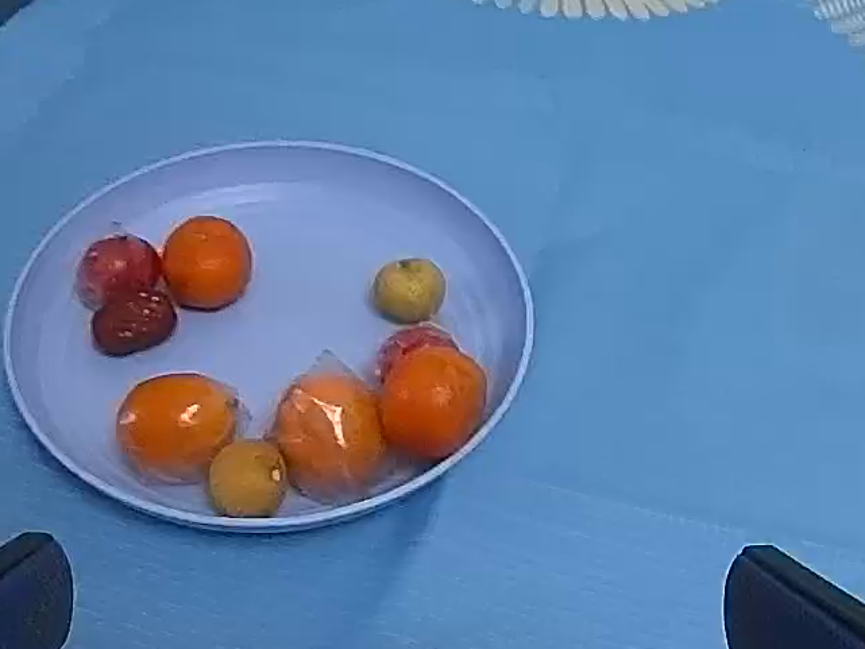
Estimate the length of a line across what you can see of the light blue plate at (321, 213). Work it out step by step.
Actual span ≈ 19.9 cm
Opposite edges: (4, 337), (532, 337)
Span in pixels = 532 − 4 = 528 px
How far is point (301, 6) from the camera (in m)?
0.590
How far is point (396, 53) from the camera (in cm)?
55.4
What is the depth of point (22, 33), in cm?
54.3
